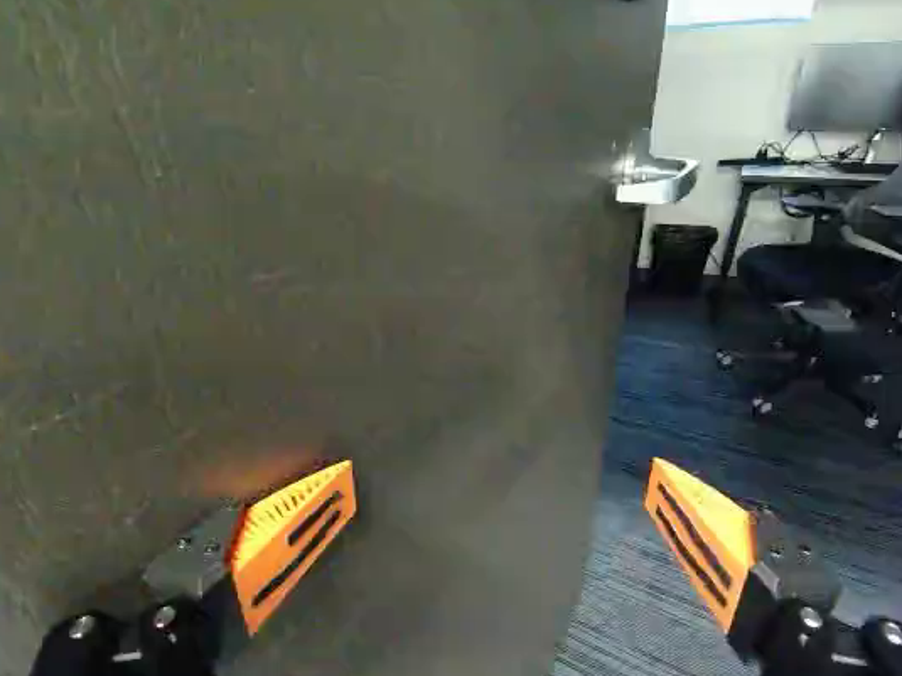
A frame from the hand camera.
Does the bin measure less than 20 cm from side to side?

No

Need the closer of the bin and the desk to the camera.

Looking at the bin and the desk, what sits nearer the lens is the desk.

